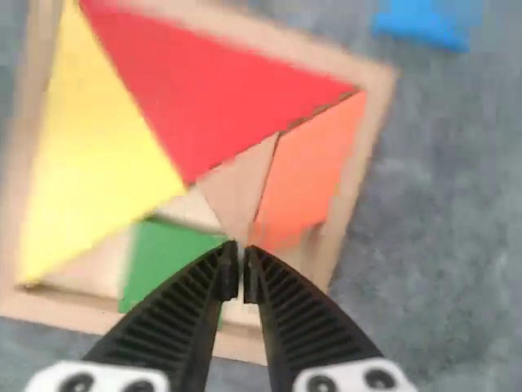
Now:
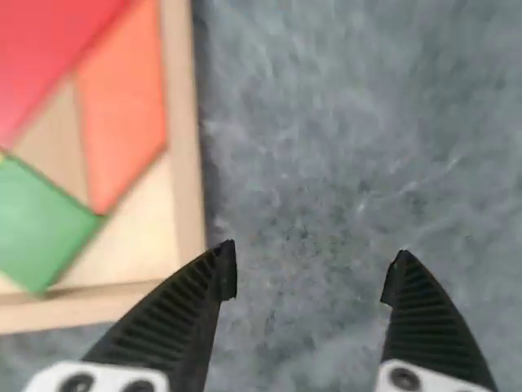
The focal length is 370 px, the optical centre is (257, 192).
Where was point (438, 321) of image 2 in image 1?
on the gripper
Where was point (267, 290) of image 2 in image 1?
[396, 317]
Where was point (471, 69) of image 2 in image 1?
out of view
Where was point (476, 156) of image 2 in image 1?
out of view
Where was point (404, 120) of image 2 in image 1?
out of view
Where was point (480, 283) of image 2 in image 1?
out of view
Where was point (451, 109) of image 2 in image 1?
out of view
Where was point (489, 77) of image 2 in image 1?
out of view
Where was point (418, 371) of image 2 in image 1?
on the gripper
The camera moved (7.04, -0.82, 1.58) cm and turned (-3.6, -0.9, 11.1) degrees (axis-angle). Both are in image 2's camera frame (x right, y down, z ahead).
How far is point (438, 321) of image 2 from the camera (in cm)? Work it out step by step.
Match in image 1: it moves with the camera, so can't triangulate
Estimated depth ≈ 9.0 cm
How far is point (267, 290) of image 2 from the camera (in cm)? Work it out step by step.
Match in image 1: (396, 317)
Lens distortion: small
Corrected for the turn = (396, 317) rotated by (3.6, 0.9, -11.1) degrees = (419, 263)
Parallax in x = 419 - 267 = 152 px
Pixels from centre = 419 - 257 = 162 px
Depth = (focal length · move right - pixels from centre · move ahead) / parallax = (370 · 7.04 - 162 · 1.58) / 152 = (2604.8 - 255.96) / 152 = 2348.84 / 152 = 15.5 cm
